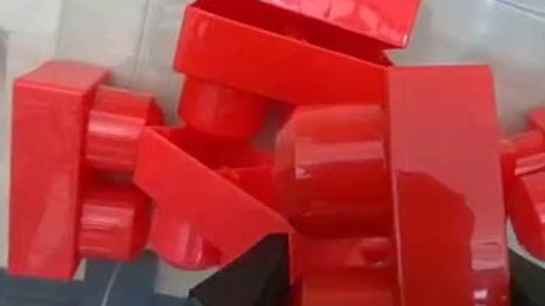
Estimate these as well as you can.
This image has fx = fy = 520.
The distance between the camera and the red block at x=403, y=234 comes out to 8.2 centimetres.
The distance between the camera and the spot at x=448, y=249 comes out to 8.0 centimetres.
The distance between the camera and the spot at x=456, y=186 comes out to 8.2 centimetres.
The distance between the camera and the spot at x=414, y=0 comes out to 14.5 centimetres.
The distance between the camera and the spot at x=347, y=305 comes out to 8.6 centimetres.
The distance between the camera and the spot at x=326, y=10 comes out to 14.4 centimetres.
